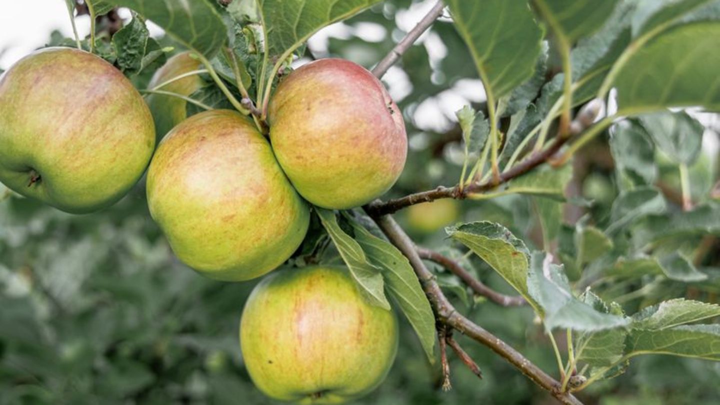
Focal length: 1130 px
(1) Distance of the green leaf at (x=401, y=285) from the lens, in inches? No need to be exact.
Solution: 21 in
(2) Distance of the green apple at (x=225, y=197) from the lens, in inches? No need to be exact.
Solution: 19 in
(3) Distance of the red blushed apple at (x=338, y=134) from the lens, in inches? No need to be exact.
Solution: 19 in
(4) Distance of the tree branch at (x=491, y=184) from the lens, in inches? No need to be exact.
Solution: 19 in
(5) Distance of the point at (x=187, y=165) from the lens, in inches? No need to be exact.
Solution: 19 in
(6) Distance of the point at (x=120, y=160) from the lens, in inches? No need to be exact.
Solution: 20 in
